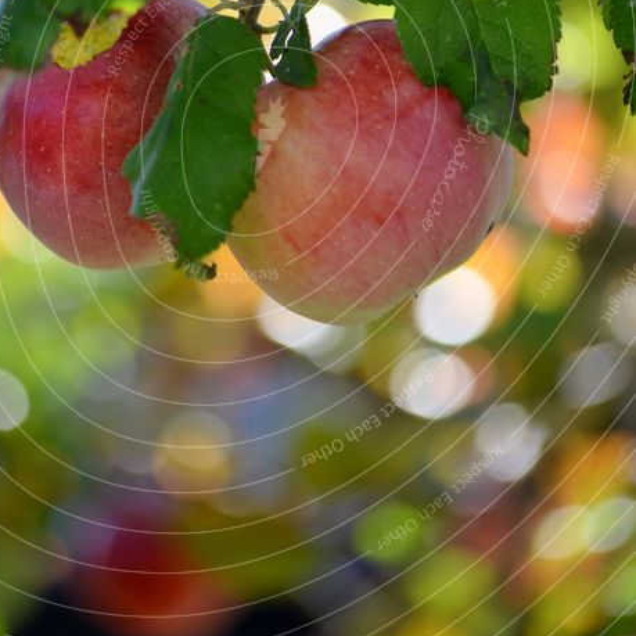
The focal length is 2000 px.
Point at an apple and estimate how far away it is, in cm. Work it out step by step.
Pixel: (365, 183)
Opposite edges: (306, 316), (412, 69)
Apparent size = √((412 - 306)² + (316 - 69)²) = 269 px
True size ≈ 7.5 cm
Distance = focal length × true size / apparent size = 2000 × 7.5 / 269 = 55.8 cm
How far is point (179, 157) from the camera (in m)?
0.508
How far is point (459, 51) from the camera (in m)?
0.542
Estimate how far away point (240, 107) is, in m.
0.515
